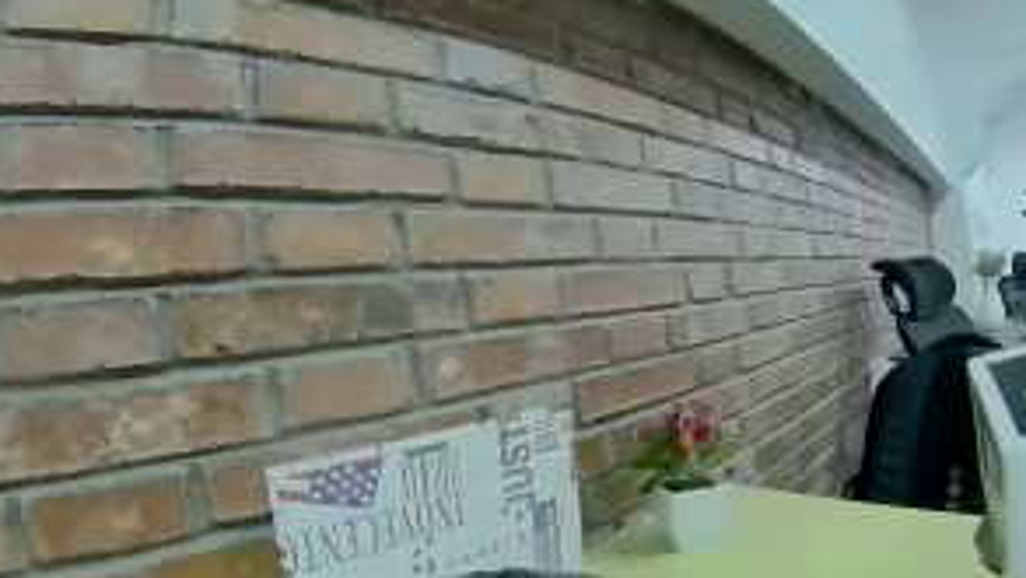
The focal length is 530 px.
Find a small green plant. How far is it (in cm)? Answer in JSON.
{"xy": [684, 450], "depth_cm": 49.5}
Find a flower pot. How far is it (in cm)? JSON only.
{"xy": [698, 520], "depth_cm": 49.1}
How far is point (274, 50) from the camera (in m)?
0.374
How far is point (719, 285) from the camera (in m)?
0.752
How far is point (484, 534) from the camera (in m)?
0.405
